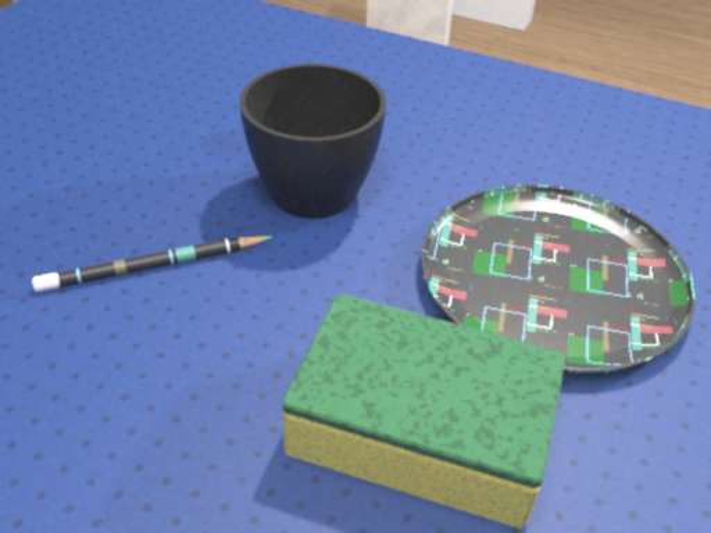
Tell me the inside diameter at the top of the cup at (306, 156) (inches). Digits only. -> 2.9
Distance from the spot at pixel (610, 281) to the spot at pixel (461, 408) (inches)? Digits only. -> 5.9
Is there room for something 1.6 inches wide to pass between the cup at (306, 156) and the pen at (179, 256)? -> No.
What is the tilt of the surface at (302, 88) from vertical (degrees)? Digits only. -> 6
